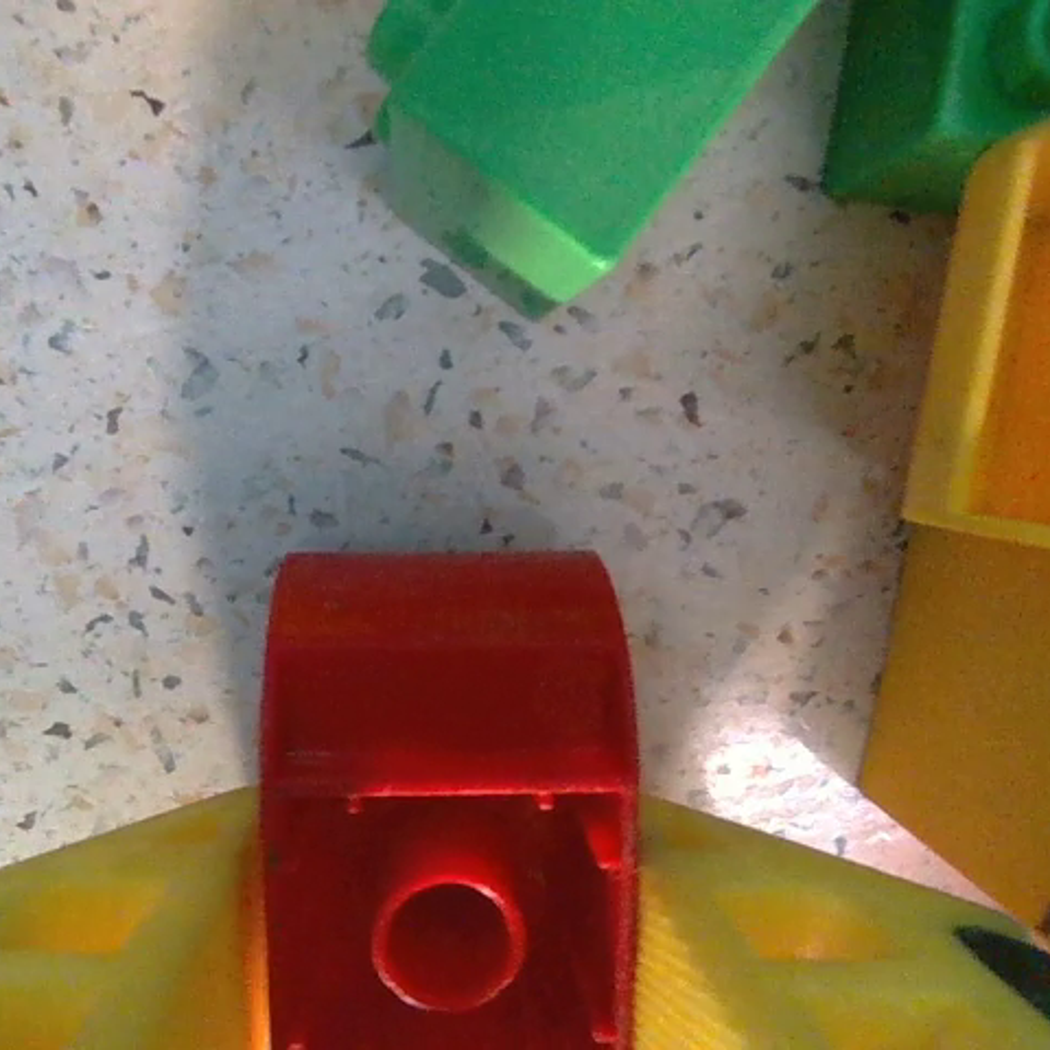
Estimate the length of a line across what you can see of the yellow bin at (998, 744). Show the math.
Physical size ≈ 6.3 cm
Edge pixels: (993, 152), (993, 893)
Size in pixels = 893 - 152 = 741 px
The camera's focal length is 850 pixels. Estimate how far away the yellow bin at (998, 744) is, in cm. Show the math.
Distance from the camera = focal length · physical size / size in pixels = 850 · 6.3 / 741 = 7.2 cm
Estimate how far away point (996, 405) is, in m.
0.071
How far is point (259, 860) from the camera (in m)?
0.077
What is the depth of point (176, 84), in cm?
8.5
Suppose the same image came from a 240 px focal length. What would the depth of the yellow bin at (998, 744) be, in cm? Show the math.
Distance from the camera = focal length · physical size / size in pixels = 240 · 6.3 / 741 = 2.0 cm
